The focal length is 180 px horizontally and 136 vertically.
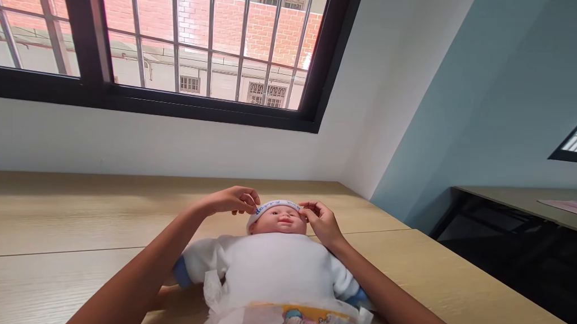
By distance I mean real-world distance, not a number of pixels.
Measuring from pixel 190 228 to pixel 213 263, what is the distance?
0.238 ft

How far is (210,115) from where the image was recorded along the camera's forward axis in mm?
641

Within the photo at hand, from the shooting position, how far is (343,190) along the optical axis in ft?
2.552

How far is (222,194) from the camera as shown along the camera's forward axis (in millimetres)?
304

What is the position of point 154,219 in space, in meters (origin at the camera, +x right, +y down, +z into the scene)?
(-0.322, 0.183, 0.421)

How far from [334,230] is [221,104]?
604mm

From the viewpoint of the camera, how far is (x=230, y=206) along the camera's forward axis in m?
0.308

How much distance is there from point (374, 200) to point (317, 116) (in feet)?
1.619

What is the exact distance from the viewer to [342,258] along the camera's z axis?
12.16 inches

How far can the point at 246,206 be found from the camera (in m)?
0.335

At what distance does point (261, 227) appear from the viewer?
1.055ft

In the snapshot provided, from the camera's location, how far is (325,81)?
0.687m

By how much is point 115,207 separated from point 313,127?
0.718 meters

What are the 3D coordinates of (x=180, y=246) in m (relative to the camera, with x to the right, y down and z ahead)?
(-0.152, 0.159, 0.247)

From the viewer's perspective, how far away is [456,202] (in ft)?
3.998

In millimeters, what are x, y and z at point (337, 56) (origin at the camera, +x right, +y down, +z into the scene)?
(167, -485, 655)
